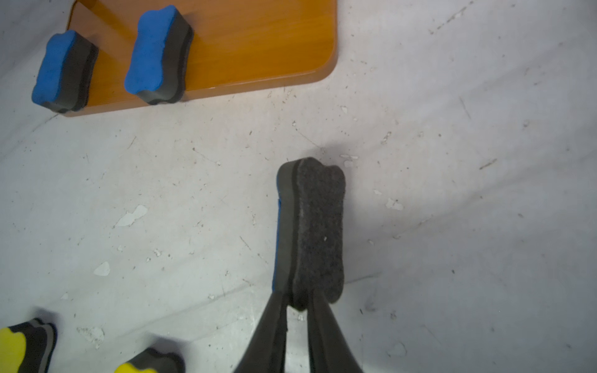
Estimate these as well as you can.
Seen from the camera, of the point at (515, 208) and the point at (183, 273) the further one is the point at (183, 273).
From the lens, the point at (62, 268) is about nineteen centimetres away.
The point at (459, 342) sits eleven centimetres from the camera.
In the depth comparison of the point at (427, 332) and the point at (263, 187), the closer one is the point at (427, 332).
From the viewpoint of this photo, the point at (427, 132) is thirteen centimetres away.
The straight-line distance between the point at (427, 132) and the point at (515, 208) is six centimetres.
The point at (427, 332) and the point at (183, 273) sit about sixteen centimetres from each other.
